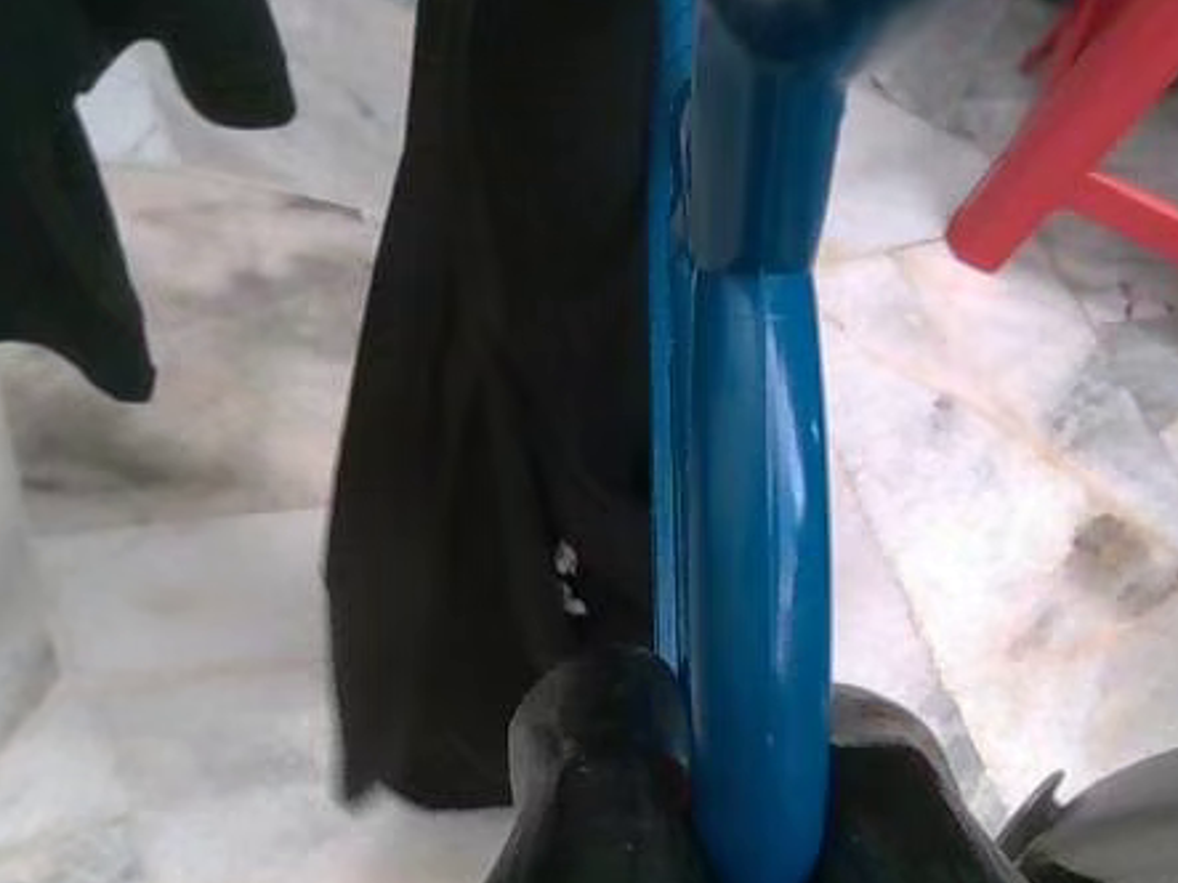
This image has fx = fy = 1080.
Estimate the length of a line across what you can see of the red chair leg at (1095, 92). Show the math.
Physical size: about 7.4 cm
Opposite edges: (1068, 69), (1133, 124)
Apparent size = sqrt((1133 - 1068)^2 + (124 - 69)^2) = 85 px
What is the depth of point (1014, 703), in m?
0.913
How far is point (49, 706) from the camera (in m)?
0.760
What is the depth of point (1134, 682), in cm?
93.9
